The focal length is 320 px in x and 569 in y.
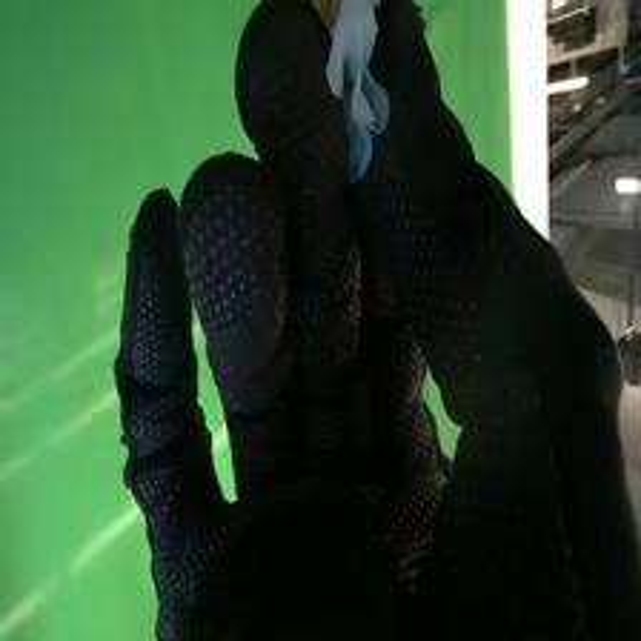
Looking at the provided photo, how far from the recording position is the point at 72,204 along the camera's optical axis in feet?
1.88

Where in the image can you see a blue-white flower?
(359, 107)

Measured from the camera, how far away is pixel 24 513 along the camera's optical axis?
59.9 centimetres

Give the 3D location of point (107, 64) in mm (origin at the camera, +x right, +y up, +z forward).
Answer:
(-386, 255, 572)

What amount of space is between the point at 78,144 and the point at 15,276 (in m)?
0.17

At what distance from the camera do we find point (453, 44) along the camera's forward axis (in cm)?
85.0

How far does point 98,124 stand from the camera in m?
0.58

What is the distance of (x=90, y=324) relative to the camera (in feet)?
1.98

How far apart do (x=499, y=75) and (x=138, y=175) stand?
964 millimetres

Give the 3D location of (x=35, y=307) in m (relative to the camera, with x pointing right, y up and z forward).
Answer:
(-0.510, 0.010, 0.568)

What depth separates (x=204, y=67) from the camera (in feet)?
2.11

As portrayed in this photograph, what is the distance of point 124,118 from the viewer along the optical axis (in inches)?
23.28

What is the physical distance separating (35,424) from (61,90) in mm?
342

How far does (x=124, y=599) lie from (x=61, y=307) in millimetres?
370

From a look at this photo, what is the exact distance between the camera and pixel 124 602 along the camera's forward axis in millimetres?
689
